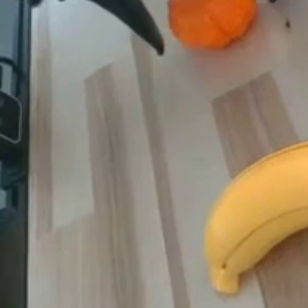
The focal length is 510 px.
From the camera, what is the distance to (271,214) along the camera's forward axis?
216mm

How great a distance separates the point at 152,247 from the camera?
27.2 cm

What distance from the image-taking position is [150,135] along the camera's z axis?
1.015 feet

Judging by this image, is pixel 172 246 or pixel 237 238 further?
pixel 172 246

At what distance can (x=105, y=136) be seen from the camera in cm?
33.1

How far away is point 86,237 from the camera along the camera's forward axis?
30.1cm

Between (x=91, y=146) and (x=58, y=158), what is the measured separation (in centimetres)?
2.8

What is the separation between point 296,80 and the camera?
10.68 inches

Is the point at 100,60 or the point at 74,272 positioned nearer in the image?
the point at 74,272

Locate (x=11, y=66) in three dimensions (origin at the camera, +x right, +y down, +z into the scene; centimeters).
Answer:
(-12.2, -7.5, 42.4)

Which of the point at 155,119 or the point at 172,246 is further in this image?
the point at 155,119

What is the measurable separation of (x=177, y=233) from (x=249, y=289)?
5.0cm

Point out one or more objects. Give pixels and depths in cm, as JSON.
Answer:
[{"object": "banana", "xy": [303, 205], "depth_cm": 21.2}]

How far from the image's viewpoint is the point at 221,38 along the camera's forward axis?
300mm

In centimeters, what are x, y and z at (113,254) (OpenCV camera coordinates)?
(-2.3, 5.6, 28.5)

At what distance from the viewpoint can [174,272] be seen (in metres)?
0.258

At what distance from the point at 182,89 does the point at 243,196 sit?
0.111 m

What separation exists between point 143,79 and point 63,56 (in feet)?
0.313
